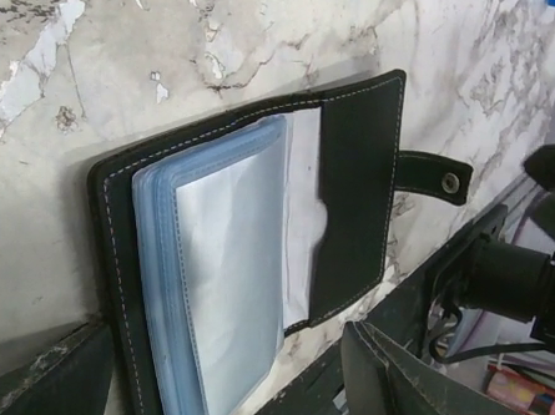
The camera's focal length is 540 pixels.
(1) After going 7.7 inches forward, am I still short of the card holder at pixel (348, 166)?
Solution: no
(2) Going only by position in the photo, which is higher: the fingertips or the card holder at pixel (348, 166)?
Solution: the card holder at pixel (348, 166)
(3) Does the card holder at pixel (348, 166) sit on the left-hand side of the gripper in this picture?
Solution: no
